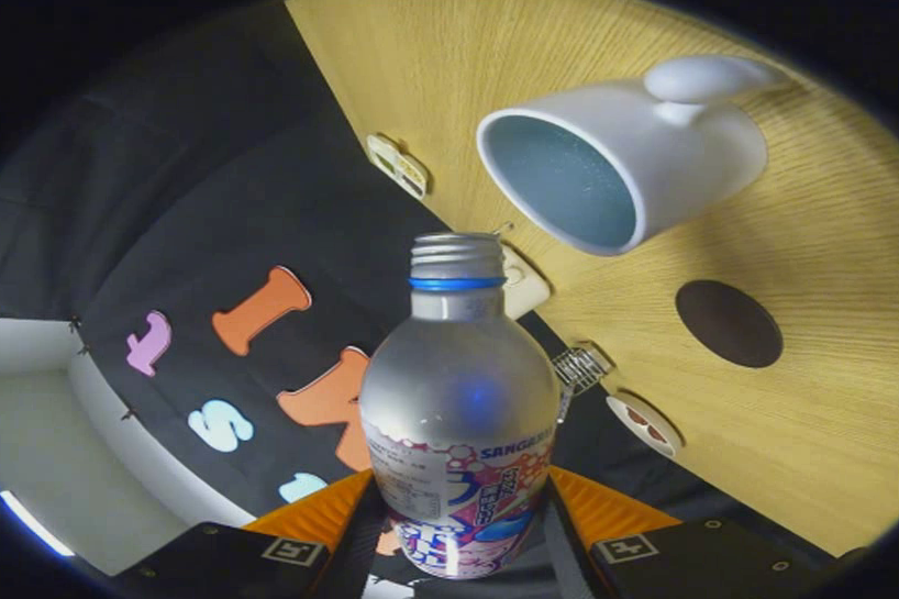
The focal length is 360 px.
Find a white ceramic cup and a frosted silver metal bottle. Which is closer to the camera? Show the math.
White ceramic cup: at (619, 154), depth ≈ 6.8 cm
Frosted silver metal bottle: at (457, 399), depth ≈ 9.1 cm
Comparison: 6.8 < 9.1
Closer: white ceramic cup
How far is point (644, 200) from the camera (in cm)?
7.3
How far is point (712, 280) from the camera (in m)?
0.173
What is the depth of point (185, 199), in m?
0.675
